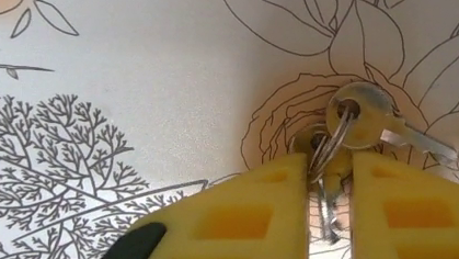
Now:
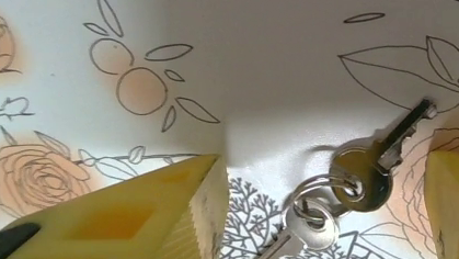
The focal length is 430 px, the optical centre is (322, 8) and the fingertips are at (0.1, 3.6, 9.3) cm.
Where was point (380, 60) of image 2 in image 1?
out of view
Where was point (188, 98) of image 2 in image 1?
[49, 2]
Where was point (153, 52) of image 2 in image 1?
out of view
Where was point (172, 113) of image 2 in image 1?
[27, 17]
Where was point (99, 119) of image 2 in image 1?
out of view
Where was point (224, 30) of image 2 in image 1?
out of view
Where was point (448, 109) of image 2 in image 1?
[316, 53]
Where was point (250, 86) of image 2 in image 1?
out of view
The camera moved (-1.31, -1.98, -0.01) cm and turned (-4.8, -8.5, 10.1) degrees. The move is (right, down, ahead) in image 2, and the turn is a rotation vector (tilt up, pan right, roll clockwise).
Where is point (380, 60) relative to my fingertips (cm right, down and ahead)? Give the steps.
Match in image 1: out of view, so can't triangulate
Depth by eye ≈ 8.6 cm
Right of the camera = (x - centre x) · depth / focal length = (380 - 322) · 8.6 / 430 = 1.2 cm
Down from the camera = (y - centre y) · depth / focal length = (60 - 8) · 8.6 / 430 = 1.0 cm
From the fingertips = (right, down, depth) - fingertips = (1.2, 1.0, 8.6) - (0.1, 3.6, 9.3) = (1.1, -2.6, -0.7) cm
If I closed now, would that point be between the fingertips? no
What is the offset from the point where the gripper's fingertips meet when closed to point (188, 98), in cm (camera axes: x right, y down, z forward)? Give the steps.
Match in image 1: (49, 2)
Lens distortion: small
With the camera's turn undone = (49, 2) rotated by (4.8, 8.5, -10.1) degrees = (131, 7)
Parallax in y = 7 - 98 = -91 px
Pixels from centre = 7 - 8 = -1 px
Depth = (focal length · move down - pixels from centre · move ahead) / parallax = (430 · (-1.98) - (-1) · (-0.01)) / (-91) = (-851.4 - 0.01) / (-91) = -851.41 / (-91) = 9.4 cm
Right of the camera = (x - centre x) · depth / focal length = (188 - 322) · 9.4 / 430 = -2.9 cm
Down from the camera = (y - centre y) · depth / focal length = (98 - 8) · 9.4 / 430 = 2.0 cm
From the fingertips = (right, down, depth) - fingertips = (-2.9, 2.0, 9.4) - (0.1, 3.6, 9.3) = (-3.0, -1.6, 0.1) cm
If I closed now, would that point be between the fingertips? maybe
